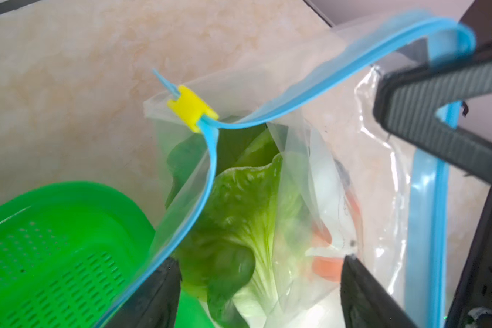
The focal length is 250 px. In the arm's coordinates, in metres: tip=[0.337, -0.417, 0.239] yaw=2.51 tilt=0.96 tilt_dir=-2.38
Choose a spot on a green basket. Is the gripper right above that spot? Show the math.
Green basket: at (5, 292)
Where the gripper would land: (208, 268)
Gap right in the picture ~ -0.183 m
Gap up in the picture ~ -0.015 m
Picture right, in the arm's axes = (cos(yaw), sin(yaw)) = (cos(2.51), sin(2.51)) = (-0.807, 0.590)
Picture up, in the arm's axes = (-sin(yaw), cos(yaw)) = (-0.590, -0.807)
Move = gap right * picture right + gap up * picture up = -0.183 * (-0.807, 0.590) + (-0.015) * (-0.590, -0.807) = (0.157, -0.096) m
Goal = tip + move = (0.337, -0.417) + (0.157, -0.096) = (0.494, -0.513) m
Distance to move = sqrt(0.157**2 + (-0.096)**2) = 0.184 m
Lined up (within 0.02 m)? 0.184 >= 0.02, so no
